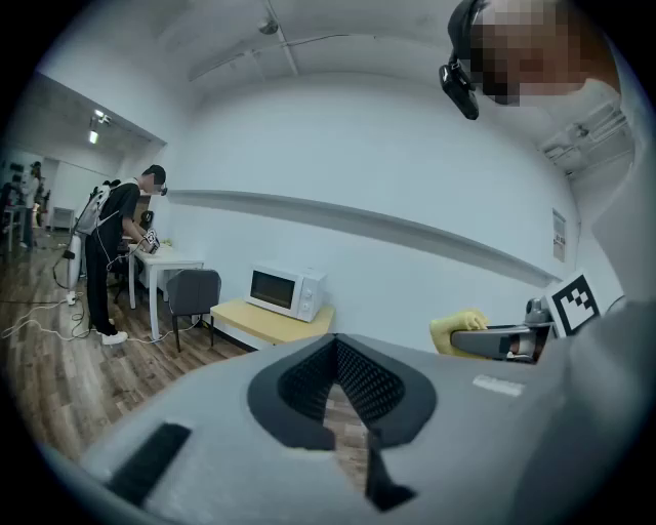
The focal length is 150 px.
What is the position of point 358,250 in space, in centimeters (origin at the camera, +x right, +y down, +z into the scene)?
(22.7, -8.6, 120.6)

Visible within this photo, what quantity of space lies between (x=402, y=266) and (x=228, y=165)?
6.142 feet

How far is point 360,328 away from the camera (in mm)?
1186

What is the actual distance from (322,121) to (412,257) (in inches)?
55.23

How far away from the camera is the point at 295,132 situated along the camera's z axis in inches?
44.22

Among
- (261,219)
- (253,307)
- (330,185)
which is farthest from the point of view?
(261,219)

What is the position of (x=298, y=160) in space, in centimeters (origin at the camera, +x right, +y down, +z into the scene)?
(-25.0, -82.4, 111.5)

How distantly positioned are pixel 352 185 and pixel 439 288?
106.8 centimetres

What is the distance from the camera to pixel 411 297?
1.133 meters

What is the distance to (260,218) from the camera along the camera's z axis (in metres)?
1.337

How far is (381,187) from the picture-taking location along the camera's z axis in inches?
40.05

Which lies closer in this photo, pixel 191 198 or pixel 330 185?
pixel 330 185

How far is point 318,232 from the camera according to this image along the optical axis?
125.6 cm

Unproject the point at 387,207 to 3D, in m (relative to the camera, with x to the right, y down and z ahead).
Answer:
(0.410, -0.379, 1.015)

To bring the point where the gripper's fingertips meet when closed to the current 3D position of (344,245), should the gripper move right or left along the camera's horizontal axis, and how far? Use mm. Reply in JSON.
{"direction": "right", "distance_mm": 115}

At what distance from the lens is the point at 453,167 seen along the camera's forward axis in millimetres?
914

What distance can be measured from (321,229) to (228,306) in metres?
0.877

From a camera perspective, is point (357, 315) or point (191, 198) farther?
point (191, 198)

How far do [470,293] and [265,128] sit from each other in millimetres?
2433

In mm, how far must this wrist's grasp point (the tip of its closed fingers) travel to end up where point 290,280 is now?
762

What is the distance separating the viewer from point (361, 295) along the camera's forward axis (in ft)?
3.913

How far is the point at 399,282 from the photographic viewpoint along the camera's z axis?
115.1 centimetres

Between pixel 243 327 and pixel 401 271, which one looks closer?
pixel 243 327

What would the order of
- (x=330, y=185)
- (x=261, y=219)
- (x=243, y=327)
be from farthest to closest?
(x=261, y=219) > (x=330, y=185) > (x=243, y=327)

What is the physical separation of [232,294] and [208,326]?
0.636 m

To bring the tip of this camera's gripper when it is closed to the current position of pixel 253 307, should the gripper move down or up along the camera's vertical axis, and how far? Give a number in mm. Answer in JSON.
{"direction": "down", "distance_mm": 227}

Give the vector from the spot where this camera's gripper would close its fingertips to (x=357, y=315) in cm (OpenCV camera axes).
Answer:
(21.5, 37.9, 108.3)
